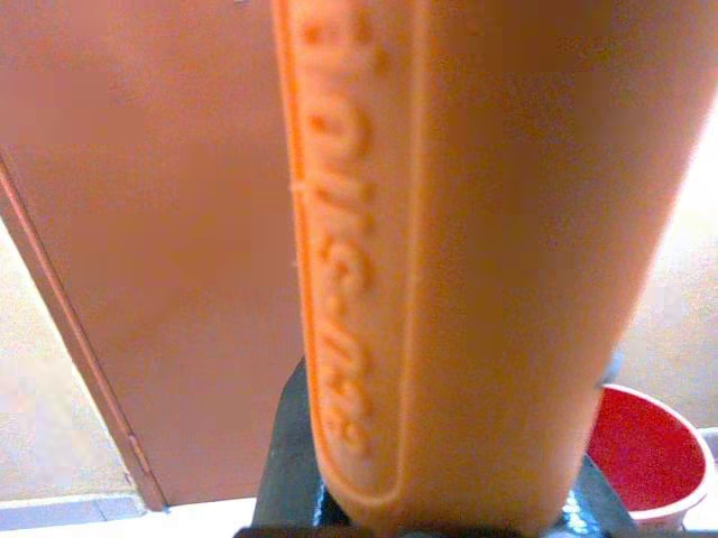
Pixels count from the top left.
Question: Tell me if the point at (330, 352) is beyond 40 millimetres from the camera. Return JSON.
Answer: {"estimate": true}

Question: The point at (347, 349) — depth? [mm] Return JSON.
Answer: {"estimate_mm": 61}

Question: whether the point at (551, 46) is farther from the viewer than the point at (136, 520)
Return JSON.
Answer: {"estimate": false}

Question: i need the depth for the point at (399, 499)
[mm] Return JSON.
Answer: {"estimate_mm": 65}

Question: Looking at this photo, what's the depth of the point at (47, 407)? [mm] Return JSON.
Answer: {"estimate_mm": 884}

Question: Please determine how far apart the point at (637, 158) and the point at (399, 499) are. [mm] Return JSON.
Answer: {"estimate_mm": 53}

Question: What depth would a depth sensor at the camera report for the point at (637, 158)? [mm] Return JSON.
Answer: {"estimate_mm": 44}

